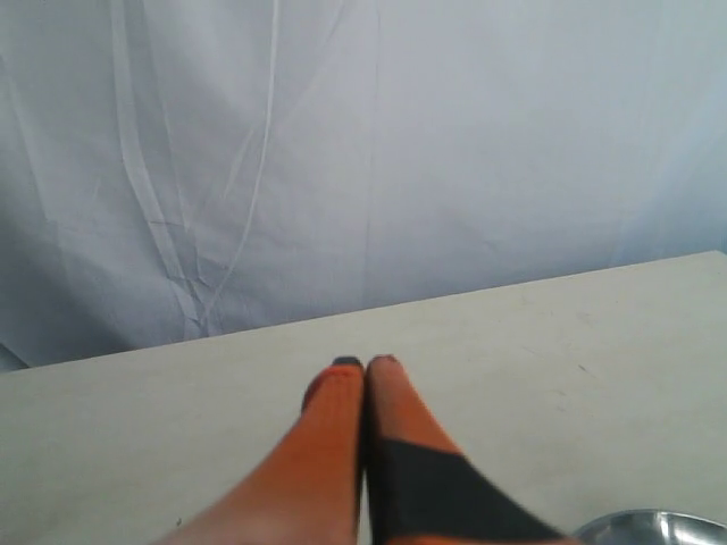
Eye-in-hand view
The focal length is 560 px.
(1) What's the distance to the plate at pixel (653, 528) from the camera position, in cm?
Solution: I'd estimate 47.5 cm.
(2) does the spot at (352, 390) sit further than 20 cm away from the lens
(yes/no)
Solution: No.
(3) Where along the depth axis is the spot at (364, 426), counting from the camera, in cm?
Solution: I'd say 9.8 cm.
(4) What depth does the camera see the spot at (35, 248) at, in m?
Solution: Looks like 0.686 m.
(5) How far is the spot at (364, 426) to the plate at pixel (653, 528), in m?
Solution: Estimated: 0.495 m.
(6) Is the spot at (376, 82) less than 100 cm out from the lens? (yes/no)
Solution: Yes.
